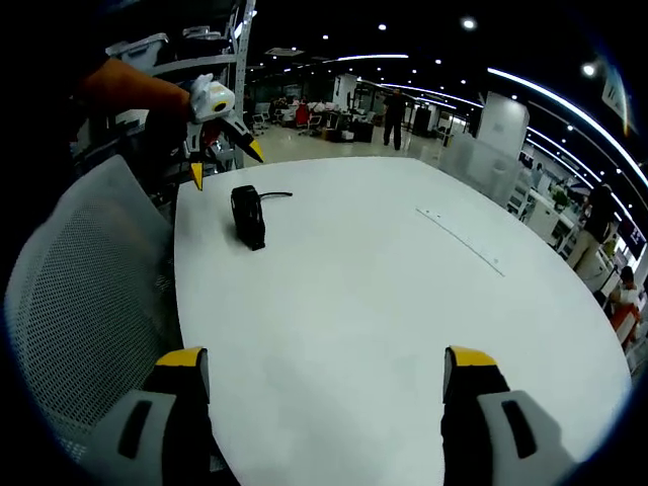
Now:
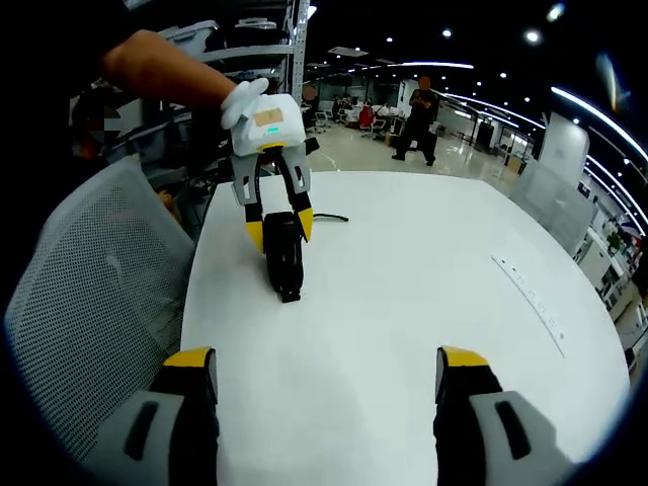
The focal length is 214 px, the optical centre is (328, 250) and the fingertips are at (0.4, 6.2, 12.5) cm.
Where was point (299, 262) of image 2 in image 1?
[261, 220]
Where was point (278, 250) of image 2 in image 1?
[246, 210]
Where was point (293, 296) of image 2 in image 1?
[260, 245]
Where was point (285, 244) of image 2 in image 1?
[250, 204]
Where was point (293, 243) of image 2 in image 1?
[255, 202]
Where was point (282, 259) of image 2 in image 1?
[250, 215]
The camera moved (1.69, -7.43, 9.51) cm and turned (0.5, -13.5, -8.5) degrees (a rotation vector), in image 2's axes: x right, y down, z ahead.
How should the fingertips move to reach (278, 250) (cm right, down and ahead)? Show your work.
Match in image 1: (246, 210)
Lens distortion: too large to triangulate
Depth by eye ~ 25.0 cm
Right of the camera = (x - centre x) * depth / focal length = (278 - 328) * 25.0 / 214 = -5.8 cm
Down from the camera = (y - centre y) * depth / focal length = (250 - 250) * 25.0 / 214 = 0.0 cm
Offset = (right, down, depth) - fingertips = (-5.8, 0.0, 25.0) - (0.4, 6.2, 12.5) = (-6.2, -6.2, 12.5) cm
If I closed now, would that point be between the fingertips? no
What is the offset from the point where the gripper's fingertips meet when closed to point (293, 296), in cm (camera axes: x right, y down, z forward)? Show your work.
Match in image 1: (260, 245)
Lens distortion: small
Corrected for the turn = (260, 245) rotated by (-0.5, 13.5, 8.5) degrees = (314, 241)
Disparity in y = 241 - 296 = -55 px
Pixels from centre = 241 - 250 = -9 px
Depth = (focal length * move down - pixels from centre * move ahead) / disparity = (214 * (-7.43) - (-9) * 9.51) / (-55) = (-1590.02 - (-85.59)) / (-55) = -1504.43 / (-55) = 27.4 cm
Right of the camera ~ -4.5 cm
Down from the camera ~ 6.1 cm
Offset = (right, down, depth) - fingertips = (-4.5, 6.1, 27.4) - (0.4, 6.2, 12.5) = (-4.9, -0.1, 14.9) cm
If I closed now, would that point be between the fingertips? no
